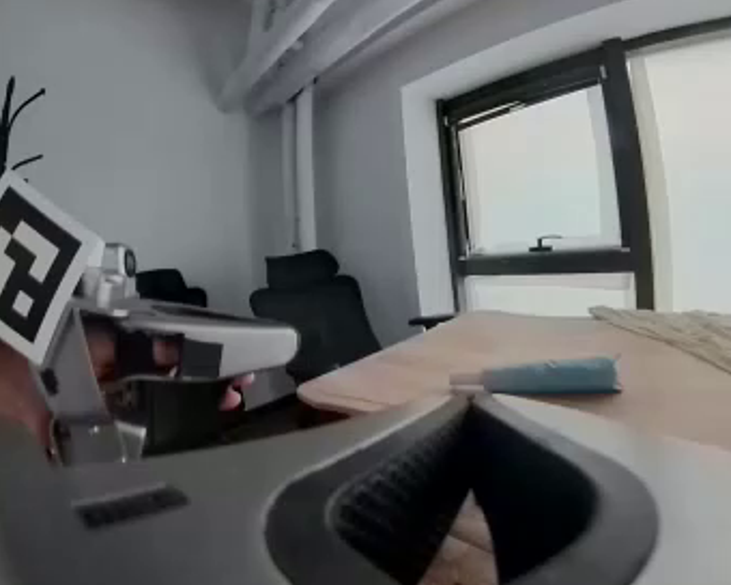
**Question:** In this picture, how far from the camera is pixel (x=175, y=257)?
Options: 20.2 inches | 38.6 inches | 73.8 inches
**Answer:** 73.8 inches

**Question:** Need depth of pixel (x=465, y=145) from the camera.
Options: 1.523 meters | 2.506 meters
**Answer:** 1.523 meters

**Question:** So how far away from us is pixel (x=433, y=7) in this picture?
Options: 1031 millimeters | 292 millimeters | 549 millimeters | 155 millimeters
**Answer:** 1031 millimeters

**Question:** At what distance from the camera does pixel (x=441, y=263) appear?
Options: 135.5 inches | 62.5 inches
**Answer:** 62.5 inches

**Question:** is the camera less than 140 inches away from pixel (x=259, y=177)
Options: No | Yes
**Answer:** Yes

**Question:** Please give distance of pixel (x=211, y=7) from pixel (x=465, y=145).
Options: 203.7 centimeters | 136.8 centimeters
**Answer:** 203.7 centimeters

